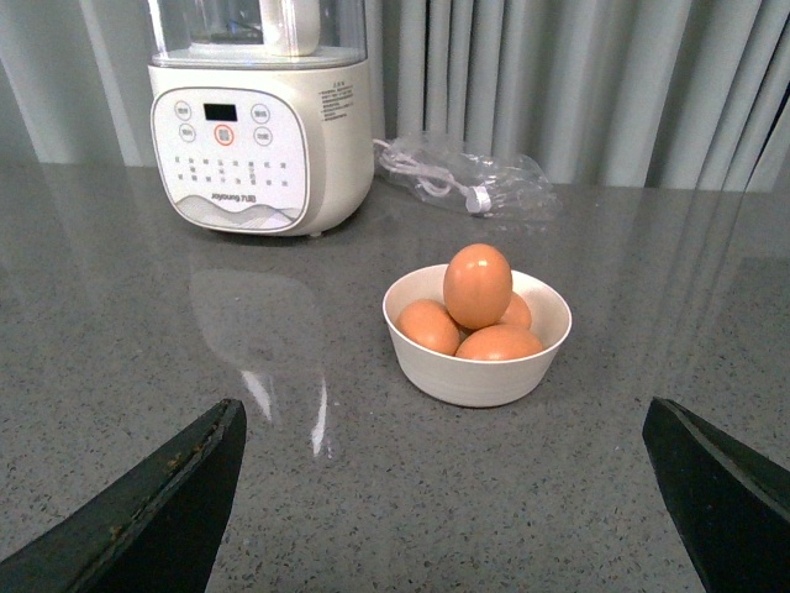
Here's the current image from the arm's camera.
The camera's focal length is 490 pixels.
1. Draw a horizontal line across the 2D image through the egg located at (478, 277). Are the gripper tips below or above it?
Below
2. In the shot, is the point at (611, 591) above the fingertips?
No
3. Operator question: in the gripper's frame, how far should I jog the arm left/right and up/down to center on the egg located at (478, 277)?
Right 4.0 centimeters, then down 6.4 centimeters
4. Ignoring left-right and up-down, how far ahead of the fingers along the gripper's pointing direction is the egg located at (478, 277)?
18.5 centimeters
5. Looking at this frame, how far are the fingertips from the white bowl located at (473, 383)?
18.6 centimeters
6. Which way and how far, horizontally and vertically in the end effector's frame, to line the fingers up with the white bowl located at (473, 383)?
Right 3.6 centimeters, then down 11.1 centimeters
